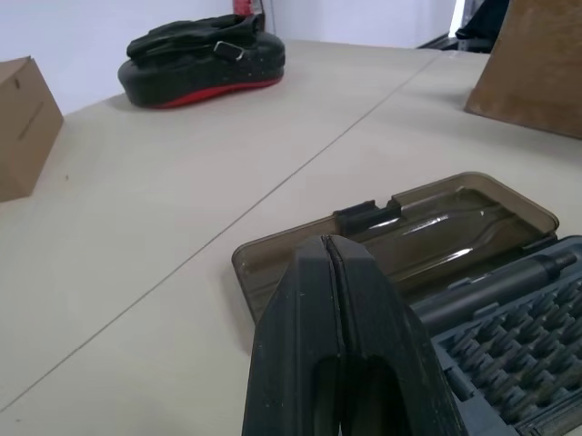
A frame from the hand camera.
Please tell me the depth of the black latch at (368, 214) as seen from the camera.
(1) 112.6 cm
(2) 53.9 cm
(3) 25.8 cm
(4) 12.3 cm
(3) 25.8 cm
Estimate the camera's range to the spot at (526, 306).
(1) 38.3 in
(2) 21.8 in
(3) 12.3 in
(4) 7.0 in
(4) 7.0 in
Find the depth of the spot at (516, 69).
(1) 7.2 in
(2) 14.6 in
(2) 14.6 in
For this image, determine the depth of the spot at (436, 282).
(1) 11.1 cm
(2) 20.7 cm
(2) 20.7 cm
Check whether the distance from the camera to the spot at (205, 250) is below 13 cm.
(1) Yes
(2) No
(2) No
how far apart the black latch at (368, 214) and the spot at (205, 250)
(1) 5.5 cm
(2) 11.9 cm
(2) 11.9 cm
